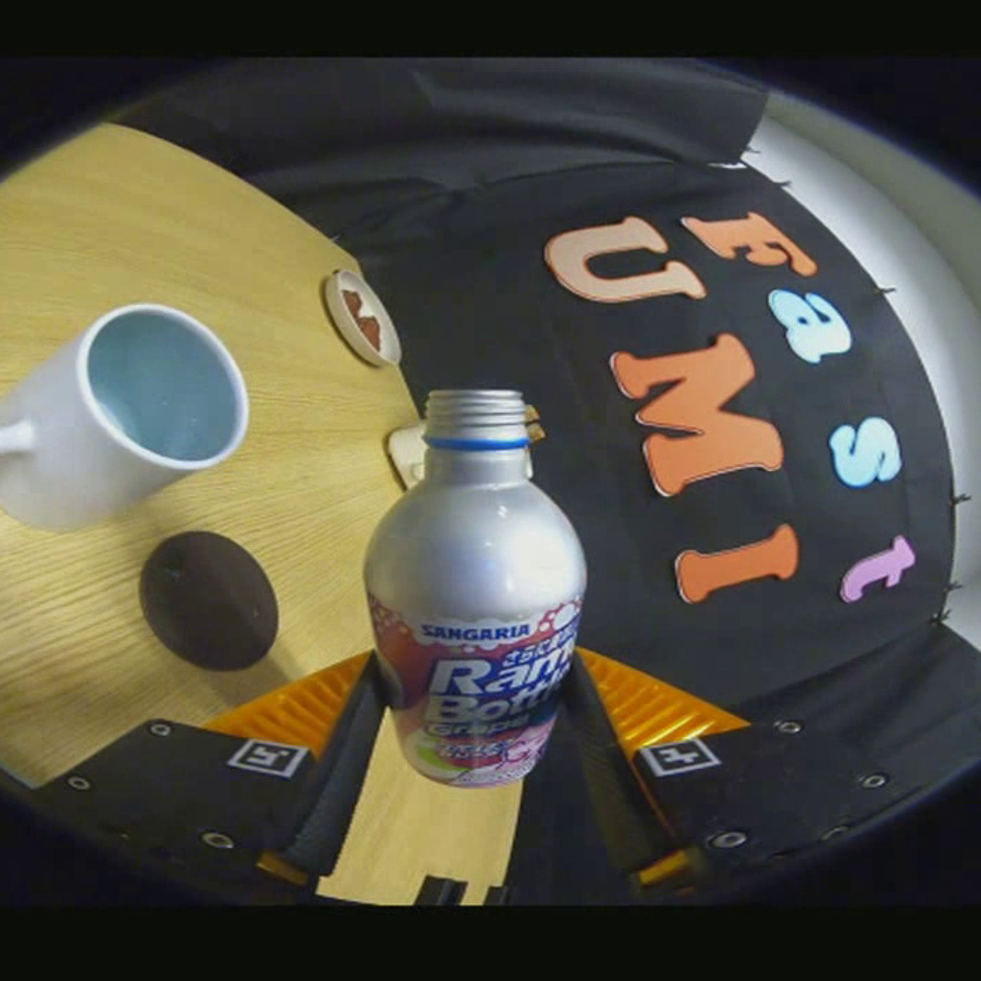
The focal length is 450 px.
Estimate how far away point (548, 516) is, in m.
0.12
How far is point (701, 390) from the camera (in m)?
0.84
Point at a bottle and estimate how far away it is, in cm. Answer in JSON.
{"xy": [473, 553], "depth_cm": 10.8}
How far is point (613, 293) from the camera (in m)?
0.86
